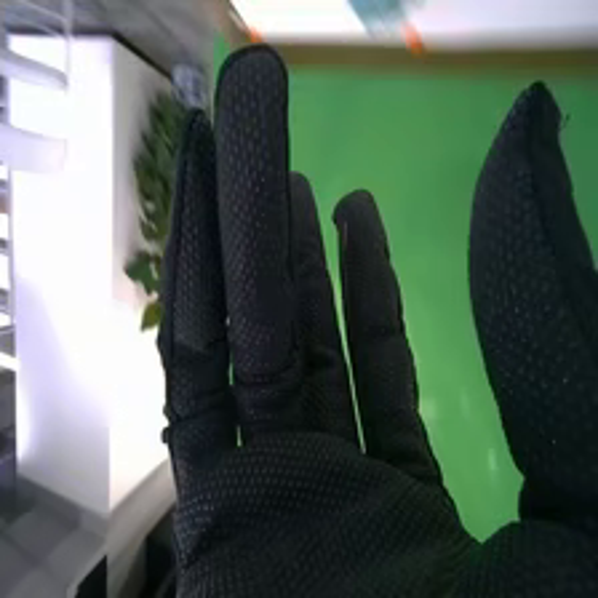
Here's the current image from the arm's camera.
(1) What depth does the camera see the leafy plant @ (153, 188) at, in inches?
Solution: 104.2 in
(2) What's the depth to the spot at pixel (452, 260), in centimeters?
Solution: 103.7 cm
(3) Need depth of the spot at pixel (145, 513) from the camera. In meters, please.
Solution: 3.059 m
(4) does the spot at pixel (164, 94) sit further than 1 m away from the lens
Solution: Yes
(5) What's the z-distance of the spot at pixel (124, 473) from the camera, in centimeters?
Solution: 278.2 cm
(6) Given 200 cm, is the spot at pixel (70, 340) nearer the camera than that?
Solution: No
